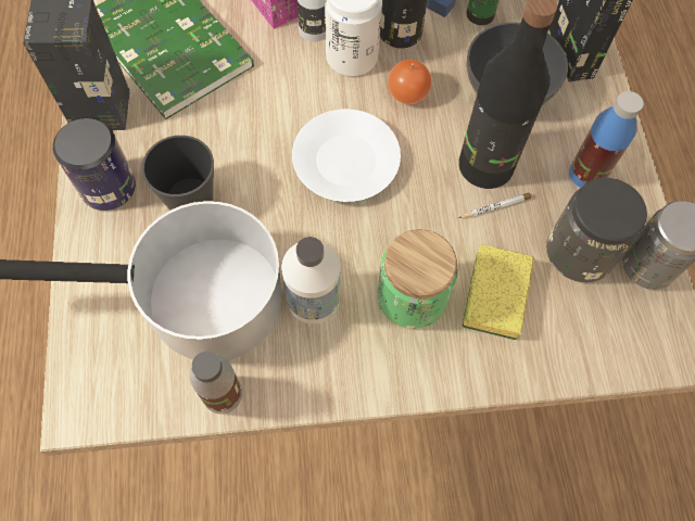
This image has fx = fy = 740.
1. Which one is farther, camera-wise: the jar located at (596, 229) or the pencil located at (497, 205)?
The pencil is more distant.
2. The bottle located at (606, 140) — depth? Roughly is fine.
Looks like 35 in.
3. Where along the depth axis is the pot located at (190, 278), counting from the camera? Roughly is fine.
Looks like 37 in.
